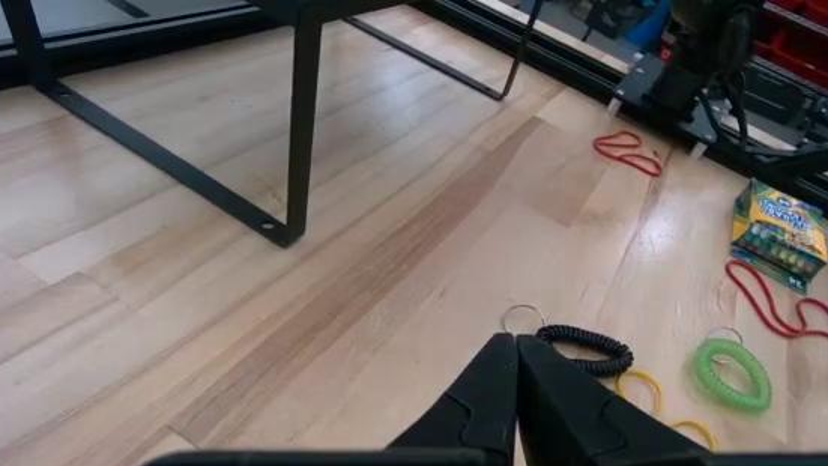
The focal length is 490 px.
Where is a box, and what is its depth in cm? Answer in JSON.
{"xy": [777, 223], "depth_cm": 43.1}
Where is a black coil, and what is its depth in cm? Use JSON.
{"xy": [610, 367], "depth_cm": 28.2}
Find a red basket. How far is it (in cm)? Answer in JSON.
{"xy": [810, 54], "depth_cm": 338.8}
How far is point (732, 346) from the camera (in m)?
0.319
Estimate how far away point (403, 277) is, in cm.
29.0
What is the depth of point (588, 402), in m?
0.072
